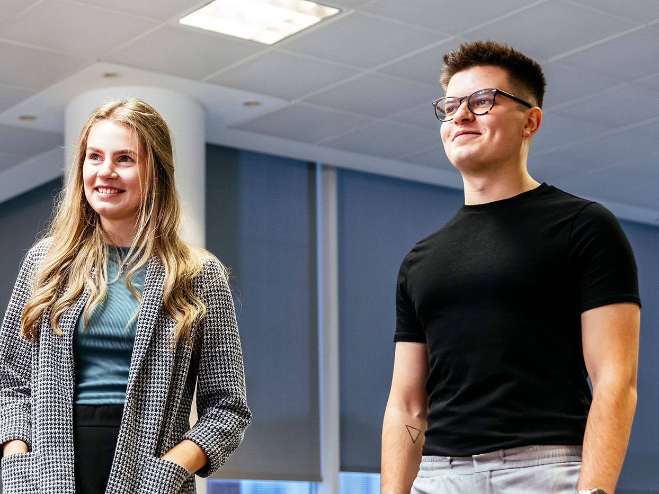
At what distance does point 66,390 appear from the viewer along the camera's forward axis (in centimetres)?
171

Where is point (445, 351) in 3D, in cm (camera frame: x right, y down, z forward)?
(23, 20, 176)

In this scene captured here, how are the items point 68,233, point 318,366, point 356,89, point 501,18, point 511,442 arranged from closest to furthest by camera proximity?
point 511,442, point 68,233, point 501,18, point 356,89, point 318,366

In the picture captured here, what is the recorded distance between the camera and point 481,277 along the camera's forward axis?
68.0 inches

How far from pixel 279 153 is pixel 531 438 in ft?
18.2

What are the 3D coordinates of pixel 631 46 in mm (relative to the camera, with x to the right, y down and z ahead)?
(1668, -1108, 4978)

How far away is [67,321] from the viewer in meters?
1.76

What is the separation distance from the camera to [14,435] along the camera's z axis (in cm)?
172

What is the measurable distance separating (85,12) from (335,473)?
4070 mm

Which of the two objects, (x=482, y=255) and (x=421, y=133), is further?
(x=421, y=133)

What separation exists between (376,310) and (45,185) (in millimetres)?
2909

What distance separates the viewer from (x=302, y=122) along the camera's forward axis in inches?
247

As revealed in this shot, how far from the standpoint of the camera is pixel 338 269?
741 centimetres

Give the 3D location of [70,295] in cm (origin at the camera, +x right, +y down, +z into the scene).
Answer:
(-51, 10, 178)

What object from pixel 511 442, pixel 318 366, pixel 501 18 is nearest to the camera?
pixel 511 442

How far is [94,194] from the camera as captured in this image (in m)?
1.87

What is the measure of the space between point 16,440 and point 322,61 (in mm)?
3821

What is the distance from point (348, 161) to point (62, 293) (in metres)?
5.49

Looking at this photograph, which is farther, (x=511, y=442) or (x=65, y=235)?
(x=65, y=235)

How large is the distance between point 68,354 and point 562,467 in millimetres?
941

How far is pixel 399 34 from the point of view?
4.84 metres

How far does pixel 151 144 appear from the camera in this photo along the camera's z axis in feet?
6.24

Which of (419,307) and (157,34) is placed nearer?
(419,307)
